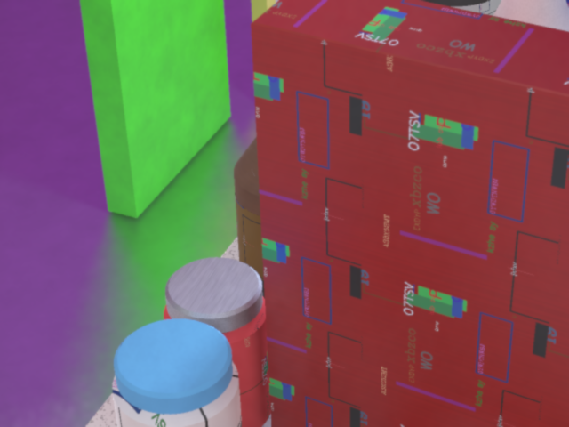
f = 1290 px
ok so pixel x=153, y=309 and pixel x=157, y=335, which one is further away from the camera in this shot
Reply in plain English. Pixel x=153, y=309 is the farther one.
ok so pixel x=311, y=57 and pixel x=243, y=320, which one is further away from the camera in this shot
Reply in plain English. Pixel x=243, y=320 is the farther one.
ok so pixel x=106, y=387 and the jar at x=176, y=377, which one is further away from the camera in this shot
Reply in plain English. Pixel x=106, y=387 is the farther one.
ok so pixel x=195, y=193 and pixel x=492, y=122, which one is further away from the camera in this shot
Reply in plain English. Pixel x=195, y=193 is the farther one.
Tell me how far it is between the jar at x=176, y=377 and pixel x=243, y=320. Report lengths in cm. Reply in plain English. It's about 7.7 centimetres.
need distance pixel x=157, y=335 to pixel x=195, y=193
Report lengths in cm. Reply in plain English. Somewhere around 149.6 centimetres.
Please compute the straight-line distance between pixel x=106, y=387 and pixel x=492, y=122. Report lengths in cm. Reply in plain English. It comes to 130.1 centimetres.
